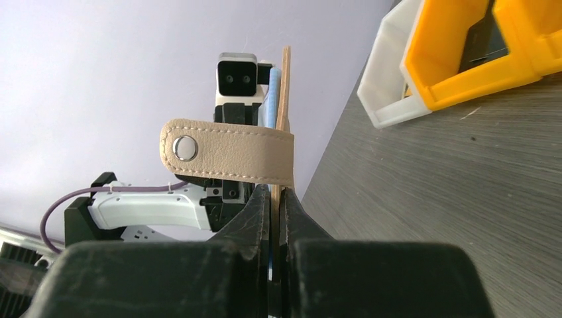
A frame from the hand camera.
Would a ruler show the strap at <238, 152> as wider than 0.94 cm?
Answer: yes
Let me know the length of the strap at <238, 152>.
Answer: That's around 5.0 cm.
